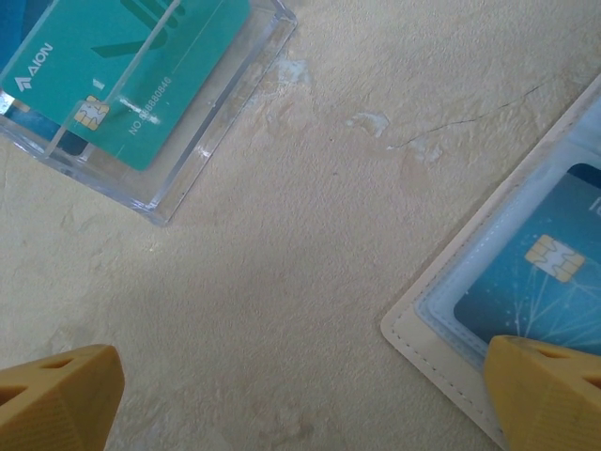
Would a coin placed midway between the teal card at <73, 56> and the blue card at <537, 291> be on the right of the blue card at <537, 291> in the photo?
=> no
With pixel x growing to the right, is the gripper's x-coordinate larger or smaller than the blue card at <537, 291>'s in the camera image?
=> smaller
